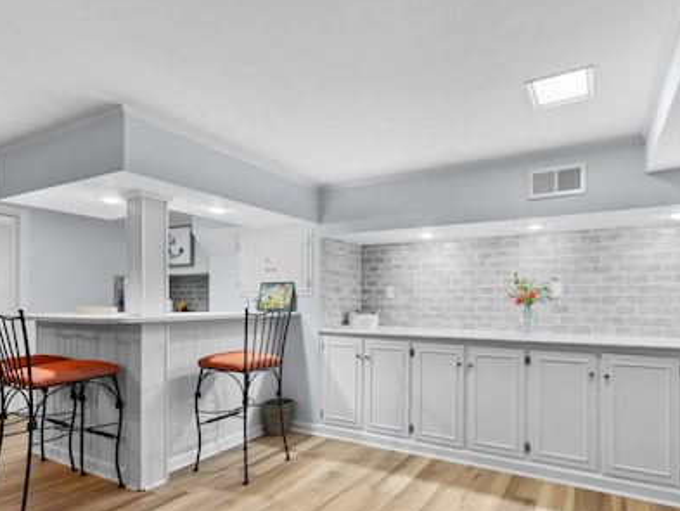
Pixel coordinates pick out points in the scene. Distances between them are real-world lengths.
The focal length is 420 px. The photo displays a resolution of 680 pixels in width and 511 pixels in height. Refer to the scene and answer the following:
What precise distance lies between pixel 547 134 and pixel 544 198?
453 millimetres

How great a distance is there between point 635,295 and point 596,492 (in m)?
1.43

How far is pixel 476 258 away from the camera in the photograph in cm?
360

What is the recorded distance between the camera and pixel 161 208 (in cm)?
323

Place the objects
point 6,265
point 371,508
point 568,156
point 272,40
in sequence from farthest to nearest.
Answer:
point 6,265 → point 568,156 → point 371,508 → point 272,40

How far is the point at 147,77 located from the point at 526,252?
279cm

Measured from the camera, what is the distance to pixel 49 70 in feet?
7.49

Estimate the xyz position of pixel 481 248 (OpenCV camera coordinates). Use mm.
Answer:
(1278, -51, 3582)

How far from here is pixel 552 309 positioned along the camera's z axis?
313 centimetres

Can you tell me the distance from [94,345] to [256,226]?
63.9 inches

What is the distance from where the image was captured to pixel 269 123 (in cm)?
275

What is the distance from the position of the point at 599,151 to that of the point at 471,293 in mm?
1517

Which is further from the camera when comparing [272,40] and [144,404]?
[144,404]

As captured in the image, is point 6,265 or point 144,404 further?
point 6,265

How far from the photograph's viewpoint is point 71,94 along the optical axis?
99.3 inches

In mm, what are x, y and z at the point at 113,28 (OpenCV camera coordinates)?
(-850, -868, 1911)

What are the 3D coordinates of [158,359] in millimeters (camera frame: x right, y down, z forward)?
(-1139, 695, 2916)

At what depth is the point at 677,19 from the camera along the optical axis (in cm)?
145

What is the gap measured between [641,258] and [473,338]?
4.55 feet

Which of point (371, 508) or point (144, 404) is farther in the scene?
point (144, 404)

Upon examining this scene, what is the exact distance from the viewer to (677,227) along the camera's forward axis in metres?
2.68

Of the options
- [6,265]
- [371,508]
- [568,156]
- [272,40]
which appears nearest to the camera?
[272,40]

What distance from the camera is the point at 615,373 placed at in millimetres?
2333
